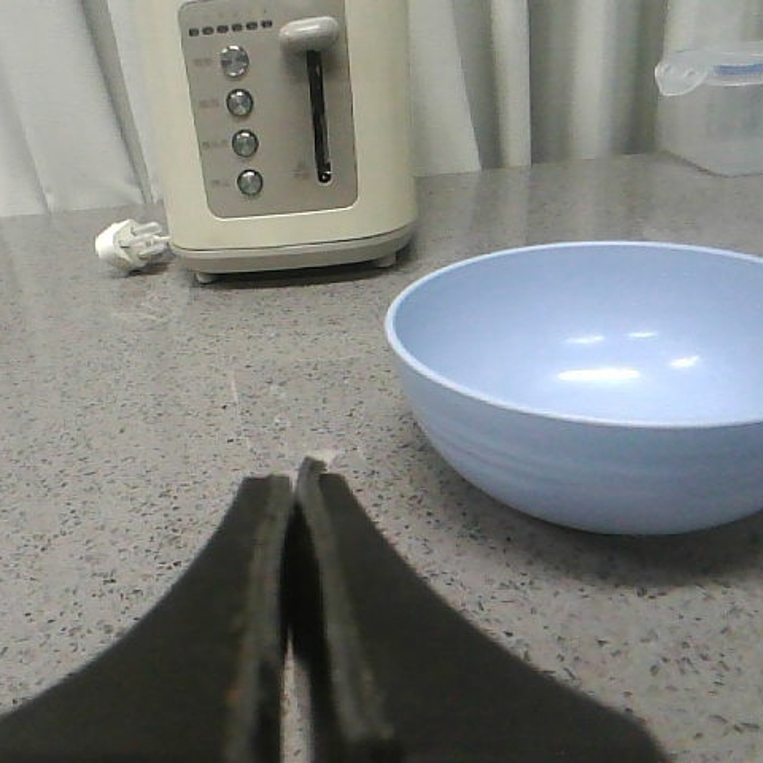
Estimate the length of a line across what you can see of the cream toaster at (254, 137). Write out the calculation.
True span ≈ 13.8 cm
Opposite edges: (156, 142), (411, 131)
Span in the image = √((411 − 156)² + (142 − 131)²) = 255 px
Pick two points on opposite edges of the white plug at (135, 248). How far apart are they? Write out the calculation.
True span ≈ 3.2 cm
Opposite edges: (117, 223), (147, 264)
Span in the image = √((147 − 117)² + (264 − 223)²) = 51 px
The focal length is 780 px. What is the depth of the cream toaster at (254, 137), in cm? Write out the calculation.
Distance from the camera = focal length × true span ÷ span in the image = 780 × 13.8 ÷ 255 = 42.2 cm
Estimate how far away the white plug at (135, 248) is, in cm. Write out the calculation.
Distance from the camera = focal length × true span ÷ span in the image = 780 × 3.2 ÷ 51 = 48.9 cm
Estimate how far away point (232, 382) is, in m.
0.347
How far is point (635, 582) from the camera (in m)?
0.211
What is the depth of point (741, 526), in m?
0.227
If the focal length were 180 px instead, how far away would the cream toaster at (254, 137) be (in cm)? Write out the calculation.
Distance from the camera = focal length × true span ÷ span in the image = 180 × 13.8 ÷ 255 = 9.7 cm
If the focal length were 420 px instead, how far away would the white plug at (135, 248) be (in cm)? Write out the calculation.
Distance from the camera = focal length × true span ÷ span in the image = 420 × 3.2 ÷ 51 = 26.4 cm
